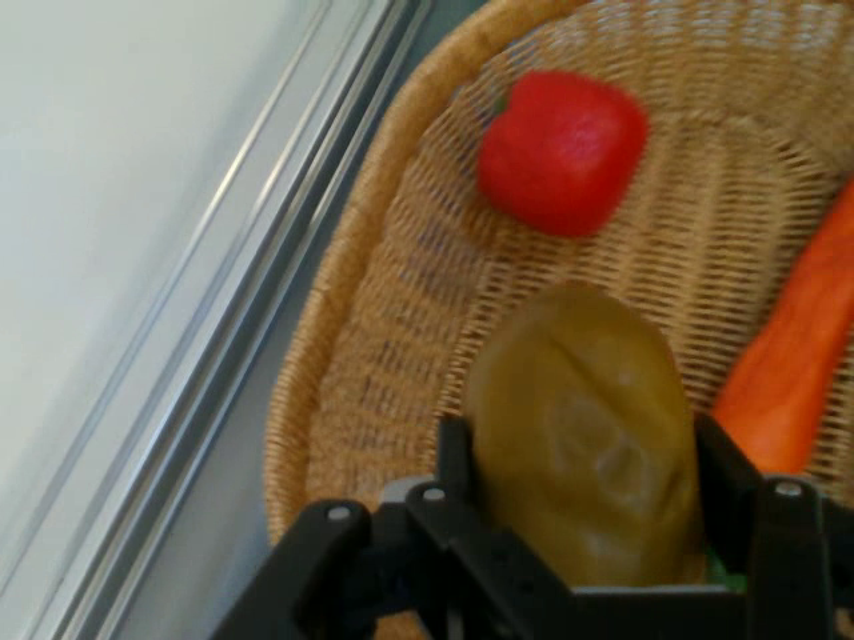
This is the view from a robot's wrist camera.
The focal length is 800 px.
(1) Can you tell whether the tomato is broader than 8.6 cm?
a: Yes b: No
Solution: b
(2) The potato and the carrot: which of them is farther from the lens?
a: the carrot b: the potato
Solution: a
